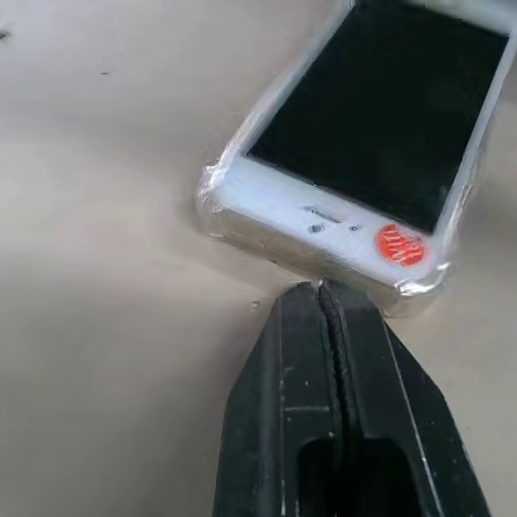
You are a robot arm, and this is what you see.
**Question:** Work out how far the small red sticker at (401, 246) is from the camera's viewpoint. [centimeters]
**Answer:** 10.3 centimetres

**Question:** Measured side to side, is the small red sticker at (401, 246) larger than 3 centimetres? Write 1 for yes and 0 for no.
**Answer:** 0

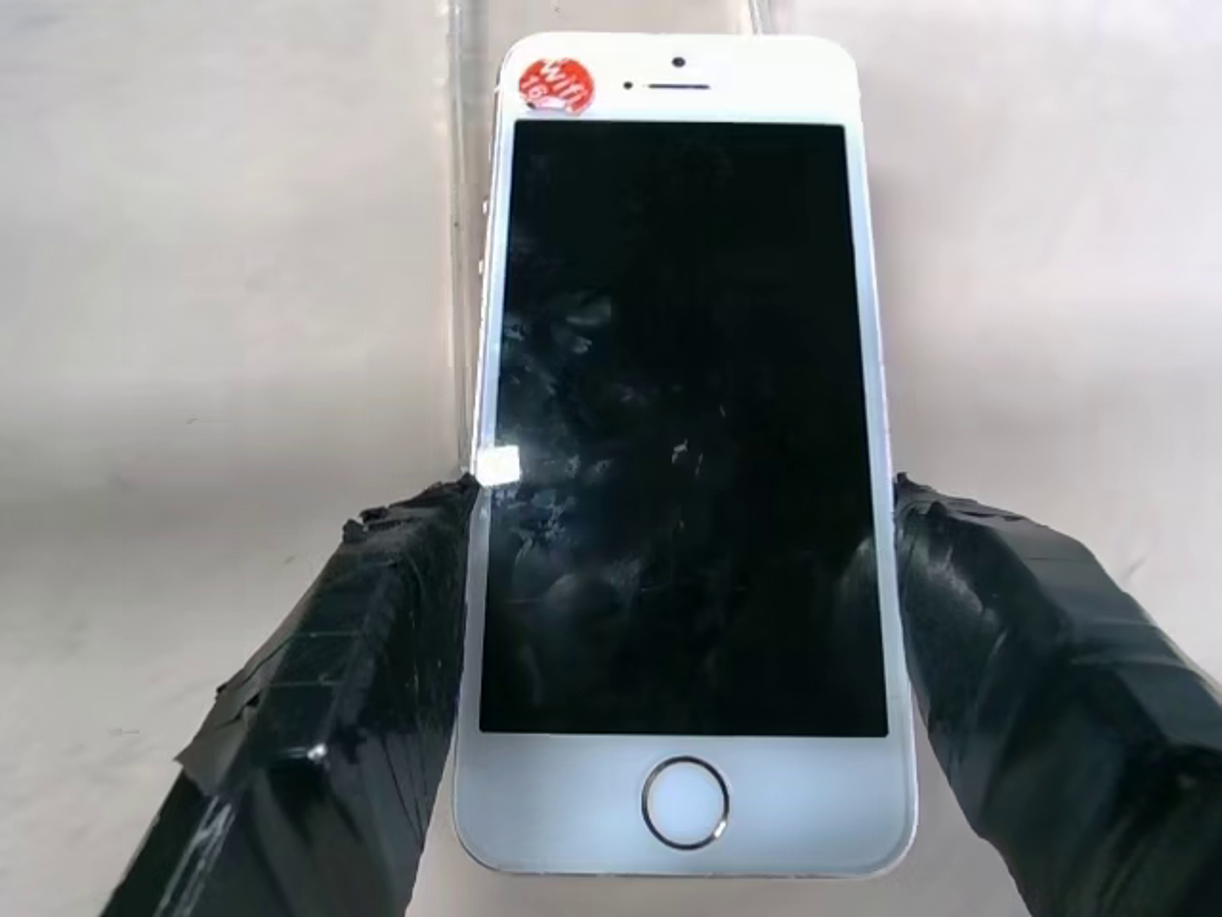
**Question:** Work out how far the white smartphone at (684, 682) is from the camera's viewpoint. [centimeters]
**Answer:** 9.3 centimetres

